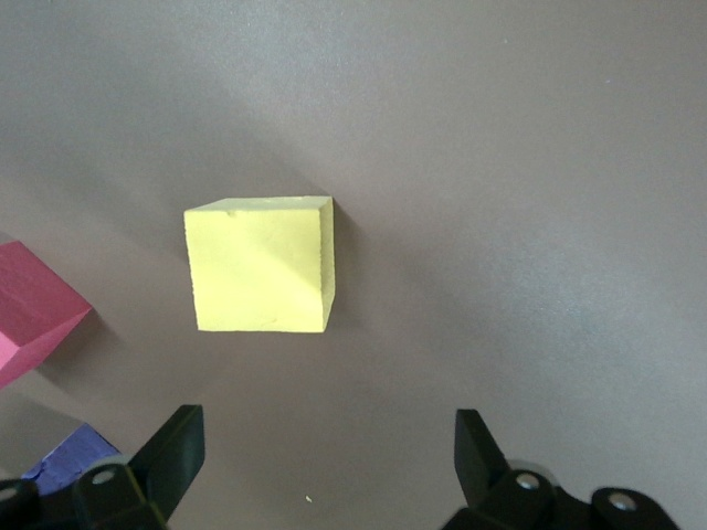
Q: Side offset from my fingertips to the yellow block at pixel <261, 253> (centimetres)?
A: left: 3.4 centimetres
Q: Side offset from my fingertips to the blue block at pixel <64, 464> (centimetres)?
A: left: 17.4 centimetres
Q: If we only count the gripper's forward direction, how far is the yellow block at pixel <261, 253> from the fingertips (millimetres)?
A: 39 millimetres
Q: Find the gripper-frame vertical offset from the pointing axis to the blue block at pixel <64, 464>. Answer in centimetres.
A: down: 6.9 centimetres
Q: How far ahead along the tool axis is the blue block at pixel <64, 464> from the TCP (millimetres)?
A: 97 millimetres
